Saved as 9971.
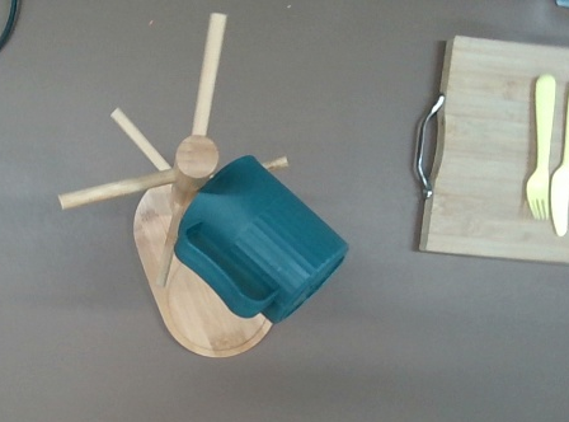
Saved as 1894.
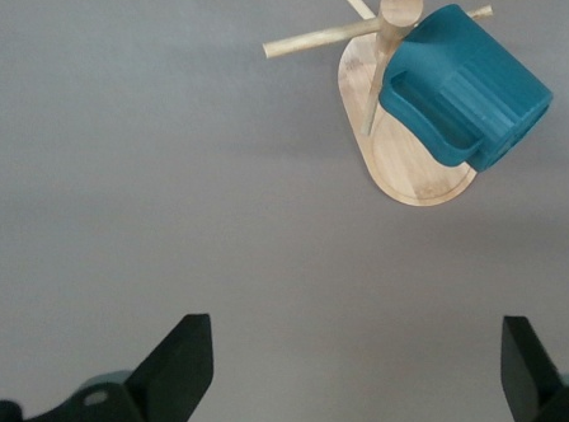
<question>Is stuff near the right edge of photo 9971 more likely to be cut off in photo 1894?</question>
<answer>yes</answer>
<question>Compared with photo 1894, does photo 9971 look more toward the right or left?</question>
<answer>right</answer>
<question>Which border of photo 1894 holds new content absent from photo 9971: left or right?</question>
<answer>left</answer>
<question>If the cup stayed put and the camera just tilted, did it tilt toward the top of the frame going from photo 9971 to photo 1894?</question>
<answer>no</answer>
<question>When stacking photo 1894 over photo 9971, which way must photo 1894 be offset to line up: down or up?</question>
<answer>down</answer>
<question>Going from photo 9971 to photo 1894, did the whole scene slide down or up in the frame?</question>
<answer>up</answer>
